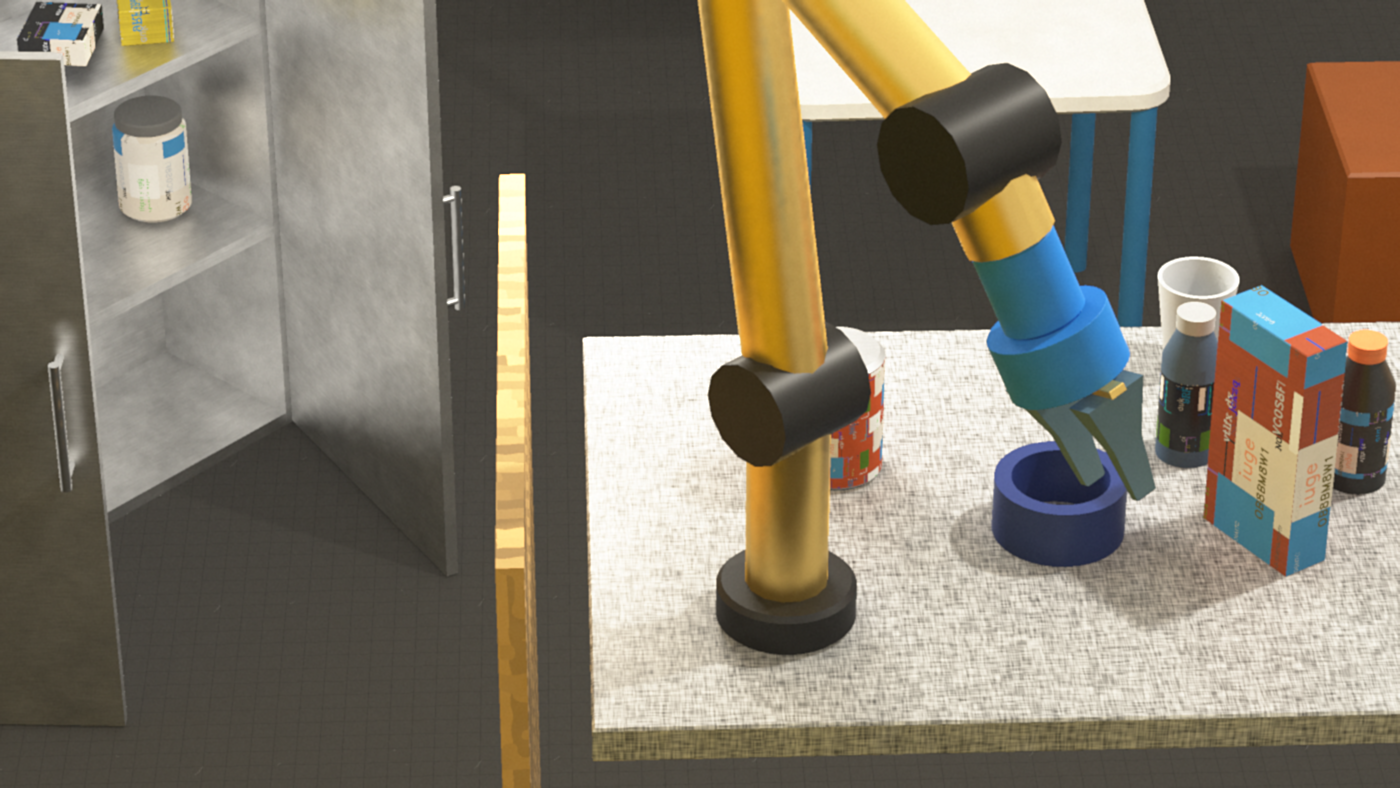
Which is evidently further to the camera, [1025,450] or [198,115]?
[198,115]

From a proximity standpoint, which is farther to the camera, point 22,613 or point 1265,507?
point 22,613

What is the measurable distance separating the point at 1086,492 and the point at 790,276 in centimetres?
40.7

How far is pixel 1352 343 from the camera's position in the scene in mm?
3031

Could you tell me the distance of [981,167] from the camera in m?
2.469

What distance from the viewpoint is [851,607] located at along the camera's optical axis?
9.561 feet

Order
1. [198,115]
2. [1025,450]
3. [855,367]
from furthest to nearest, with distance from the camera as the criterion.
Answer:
[198,115] → [1025,450] → [855,367]

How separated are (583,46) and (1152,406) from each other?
7.542 feet

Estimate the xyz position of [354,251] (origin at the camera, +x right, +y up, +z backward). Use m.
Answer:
(-0.374, 0.154, -4.274)

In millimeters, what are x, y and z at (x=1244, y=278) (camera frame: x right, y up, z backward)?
(670, 142, -4857)

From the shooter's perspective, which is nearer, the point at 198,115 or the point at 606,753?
the point at 606,753

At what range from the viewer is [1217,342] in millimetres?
3076

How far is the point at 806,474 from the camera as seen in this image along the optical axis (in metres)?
2.844

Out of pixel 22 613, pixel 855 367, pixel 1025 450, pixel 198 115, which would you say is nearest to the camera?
pixel 855 367

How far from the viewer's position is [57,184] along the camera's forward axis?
3742 millimetres

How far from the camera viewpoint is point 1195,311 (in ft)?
10.058

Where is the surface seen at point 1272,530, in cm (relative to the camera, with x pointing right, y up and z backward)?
(43.3, -10.3, -298.4)

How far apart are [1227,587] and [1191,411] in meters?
0.171

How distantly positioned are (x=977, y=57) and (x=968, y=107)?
189.8 cm

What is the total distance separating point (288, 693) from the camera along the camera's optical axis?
413.9 cm

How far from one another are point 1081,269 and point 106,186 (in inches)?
47.56

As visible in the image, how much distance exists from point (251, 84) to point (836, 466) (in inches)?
57.93

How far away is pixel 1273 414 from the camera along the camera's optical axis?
2.938 m
